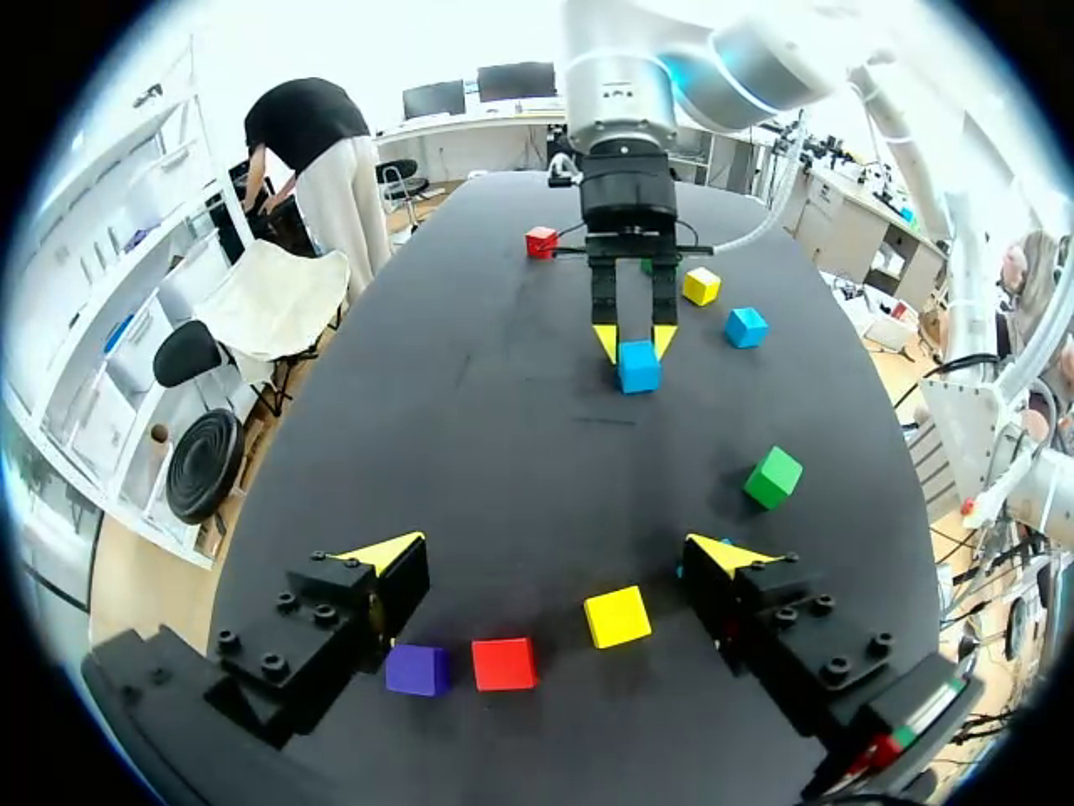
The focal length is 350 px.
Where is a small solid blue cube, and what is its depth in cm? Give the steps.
Pixel: (640, 365)
Edges: (636, 341), (641, 391)
Apparent size = √((641 − 636)² + (391 − 341)²) = 50 px
Real size ≈ 4.2 cm
Depth = focal length × real size ÷ apparent size = 350 × 4.2 ÷ 50 = 29.4 cm
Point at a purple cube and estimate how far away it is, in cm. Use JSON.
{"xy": [415, 667], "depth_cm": 14.7}
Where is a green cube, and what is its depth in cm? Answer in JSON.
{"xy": [774, 479], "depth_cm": 21.1}
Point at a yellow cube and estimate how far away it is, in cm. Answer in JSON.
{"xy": [616, 617], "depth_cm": 16.7}
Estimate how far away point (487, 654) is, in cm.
15.5
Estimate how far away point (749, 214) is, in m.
0.566
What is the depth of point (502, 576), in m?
0.209
